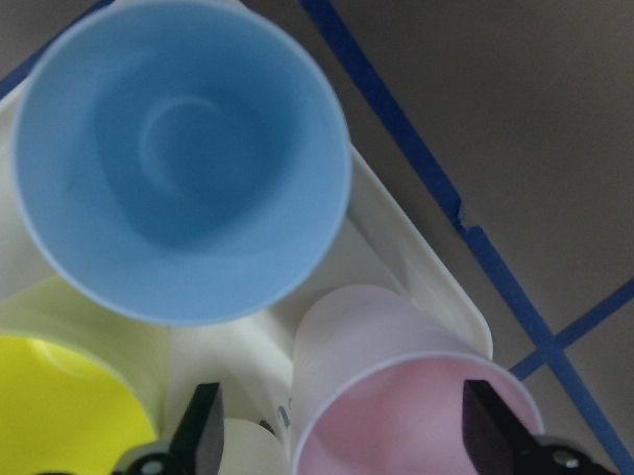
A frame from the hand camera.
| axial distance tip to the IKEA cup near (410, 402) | 2in |
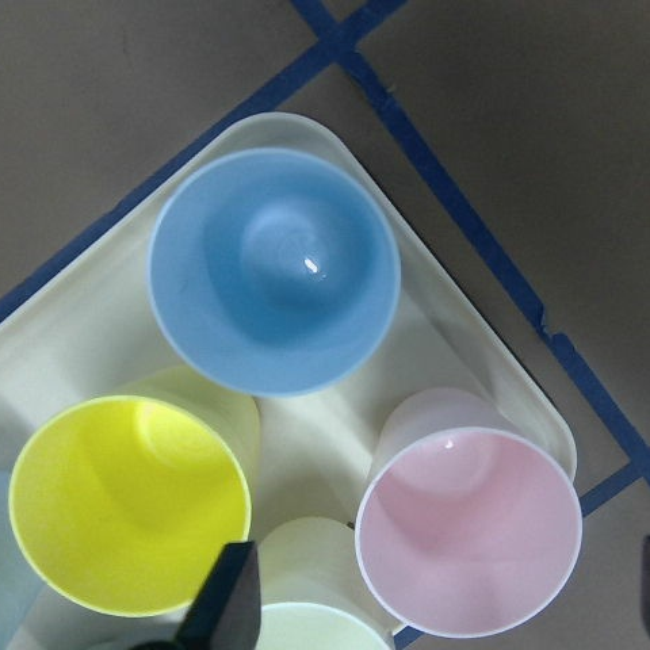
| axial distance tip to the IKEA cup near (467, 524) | 4in |
